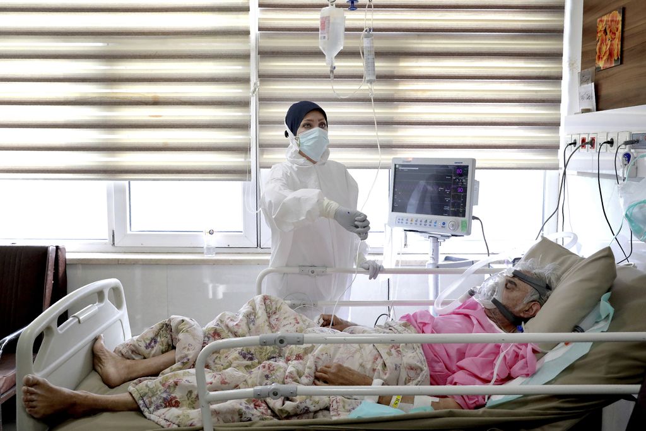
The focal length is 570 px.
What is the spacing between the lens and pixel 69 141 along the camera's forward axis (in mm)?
3256

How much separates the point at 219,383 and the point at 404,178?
1.37 metres

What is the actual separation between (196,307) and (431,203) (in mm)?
1532

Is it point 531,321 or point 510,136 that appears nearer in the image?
point 531,321

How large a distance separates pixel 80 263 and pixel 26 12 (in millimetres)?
1452

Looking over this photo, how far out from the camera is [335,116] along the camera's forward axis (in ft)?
10.6

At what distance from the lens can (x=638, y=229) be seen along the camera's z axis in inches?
78.4

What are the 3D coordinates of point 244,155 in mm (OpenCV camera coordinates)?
(-452, -345, 3254)

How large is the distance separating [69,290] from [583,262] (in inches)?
106

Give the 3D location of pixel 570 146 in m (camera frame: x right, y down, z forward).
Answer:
(1.28, -0.36, 2.92)

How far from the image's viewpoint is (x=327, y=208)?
2.14m

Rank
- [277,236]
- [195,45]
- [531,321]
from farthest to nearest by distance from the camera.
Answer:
[195,45]
[277,236]
[531,321]

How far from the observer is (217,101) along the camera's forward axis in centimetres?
322

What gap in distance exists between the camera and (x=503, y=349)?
1.86 meters

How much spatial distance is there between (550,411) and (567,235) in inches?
42.6

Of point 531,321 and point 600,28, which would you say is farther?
point 600,28

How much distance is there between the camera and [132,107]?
10.6 feet

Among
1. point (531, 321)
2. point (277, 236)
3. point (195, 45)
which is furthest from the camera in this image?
point (195, 45)

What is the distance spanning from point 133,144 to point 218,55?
0.70 metres

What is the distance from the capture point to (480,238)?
3545mm

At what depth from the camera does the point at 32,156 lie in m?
3.27

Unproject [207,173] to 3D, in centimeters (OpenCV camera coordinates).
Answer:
(-66, -24, 326)

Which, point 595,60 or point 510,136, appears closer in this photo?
point 595,60
